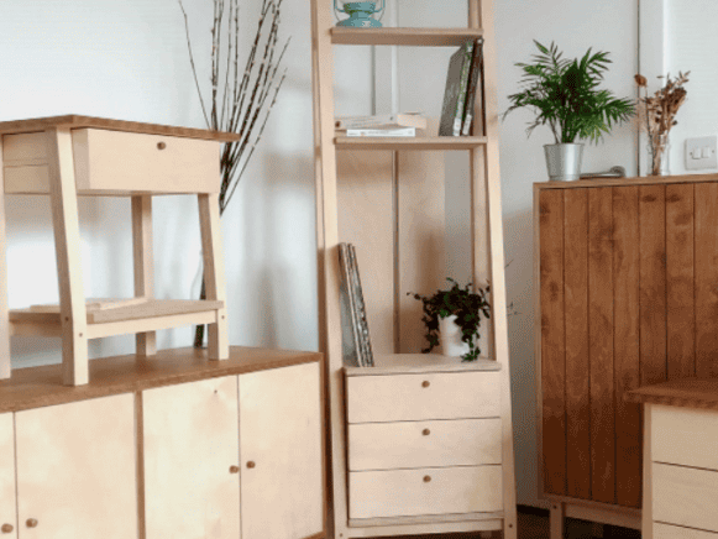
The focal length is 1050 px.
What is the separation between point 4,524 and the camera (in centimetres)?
219

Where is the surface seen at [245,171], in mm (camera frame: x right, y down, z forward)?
(-393, -337, 3651)

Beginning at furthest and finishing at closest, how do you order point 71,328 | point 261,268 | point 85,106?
1. point 261,268
2. point 85,106
3. point 71,328

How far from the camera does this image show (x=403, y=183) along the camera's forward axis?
3.68 m

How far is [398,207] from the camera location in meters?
3.68

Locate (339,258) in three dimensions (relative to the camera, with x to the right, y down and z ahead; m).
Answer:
(-0.06, -0.03, 3.22)

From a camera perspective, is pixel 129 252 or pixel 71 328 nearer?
pixel 71 328

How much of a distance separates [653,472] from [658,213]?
81cm

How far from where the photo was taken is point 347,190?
363cm

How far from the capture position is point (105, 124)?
2.46 meters

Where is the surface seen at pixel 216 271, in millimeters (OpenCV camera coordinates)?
(-395, 6, 2919)

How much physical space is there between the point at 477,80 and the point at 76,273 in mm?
1457

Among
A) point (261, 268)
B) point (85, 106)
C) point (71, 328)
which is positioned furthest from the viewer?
point (261, 268)

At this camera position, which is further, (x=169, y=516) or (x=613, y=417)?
(x=613, y=417)

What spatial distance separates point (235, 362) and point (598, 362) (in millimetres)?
1131

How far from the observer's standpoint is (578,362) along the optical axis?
3.26 metres

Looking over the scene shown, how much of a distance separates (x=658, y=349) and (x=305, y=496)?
1.11 meters

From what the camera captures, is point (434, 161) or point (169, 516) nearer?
point (169, 516)

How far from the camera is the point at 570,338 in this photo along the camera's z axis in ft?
10.8

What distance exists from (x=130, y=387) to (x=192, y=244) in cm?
105

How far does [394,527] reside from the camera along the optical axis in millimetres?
3169

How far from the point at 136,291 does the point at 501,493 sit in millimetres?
1272

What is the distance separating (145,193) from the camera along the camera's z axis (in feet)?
9.13
